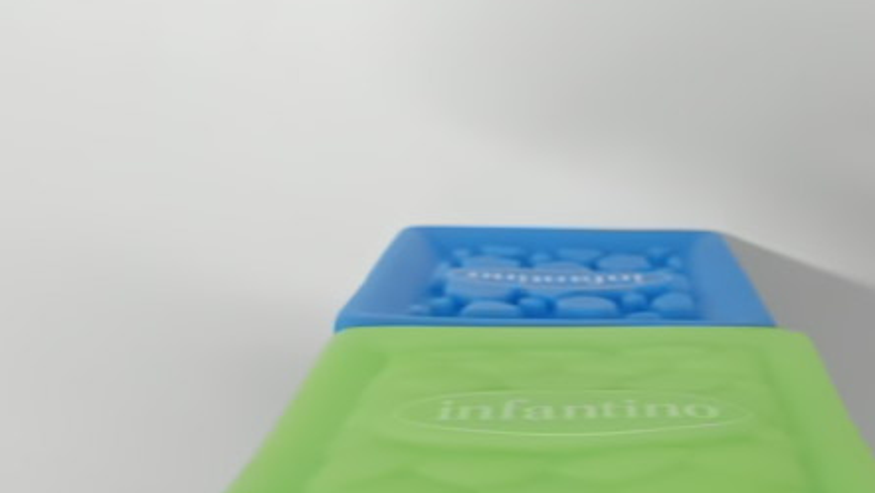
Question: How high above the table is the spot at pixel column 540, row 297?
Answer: 3 cm

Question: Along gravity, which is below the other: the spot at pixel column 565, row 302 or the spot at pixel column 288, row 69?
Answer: The spot at pixel column 288, row 69

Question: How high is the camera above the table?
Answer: 16 cm

